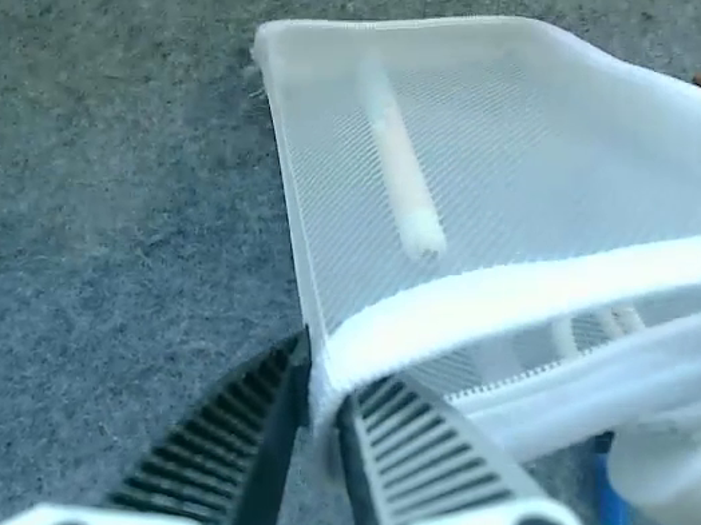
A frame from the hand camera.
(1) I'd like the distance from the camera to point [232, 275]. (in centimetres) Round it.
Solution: 26 cm
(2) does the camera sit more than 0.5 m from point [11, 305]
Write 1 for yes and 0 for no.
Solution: 0
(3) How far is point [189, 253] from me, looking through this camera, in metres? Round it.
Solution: 0.26 m
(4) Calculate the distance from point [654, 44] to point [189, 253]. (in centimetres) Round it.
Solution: 25 cm
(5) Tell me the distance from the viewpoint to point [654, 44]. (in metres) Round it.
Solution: 0.30 m
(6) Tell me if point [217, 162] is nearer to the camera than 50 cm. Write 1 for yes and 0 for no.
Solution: 1
